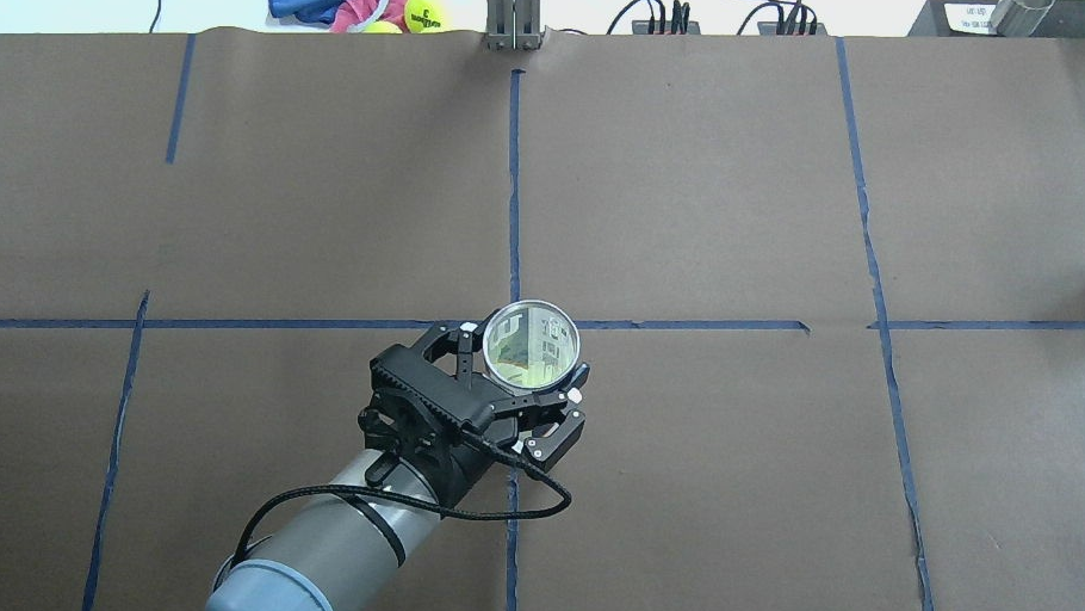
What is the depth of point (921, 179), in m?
0.971
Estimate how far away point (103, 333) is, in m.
0.891
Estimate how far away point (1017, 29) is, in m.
1.068
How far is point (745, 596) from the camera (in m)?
0.795
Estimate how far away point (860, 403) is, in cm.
86.6
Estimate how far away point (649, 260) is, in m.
0.928
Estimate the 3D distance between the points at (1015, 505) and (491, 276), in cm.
58.6
